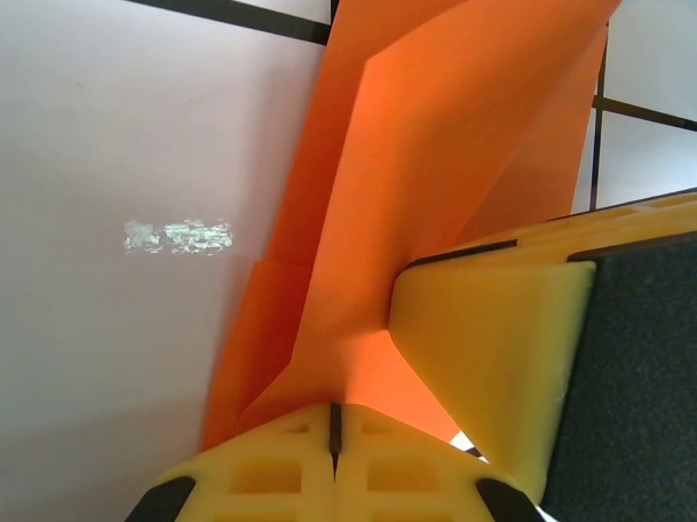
**How far in front of the tool tip does the orange sheet at [461, 100] sit along the gripper's pointing direction, ignoring sideways offset?**
1 in

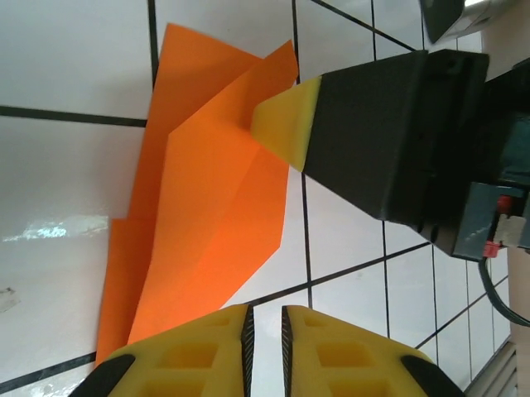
**How far in front of the tool tip does the orange sheet at [221, 181] sit along the gripper's pointing direction, ignoring sideways offset?
A. 2 in
B. 4 in**
B.

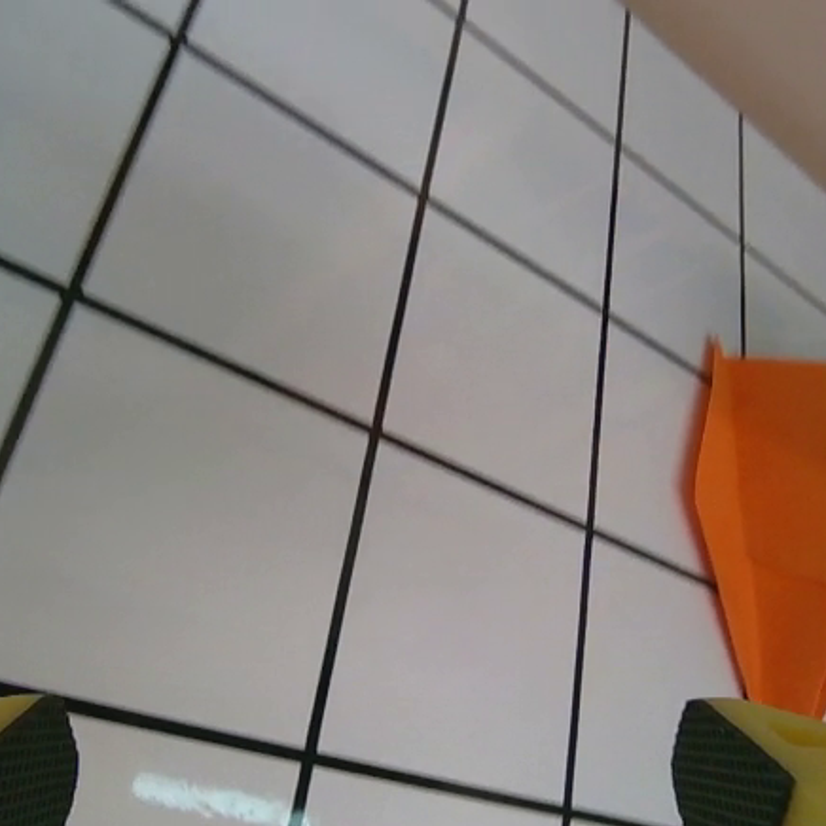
**How far in front of the tool tip does the orange paper at [798, 434] sit along the gripper's pointing direction, ignoring sideways offset?
A. 38 in
B. 10 in
C. 77 in
D. 19 in**
B.

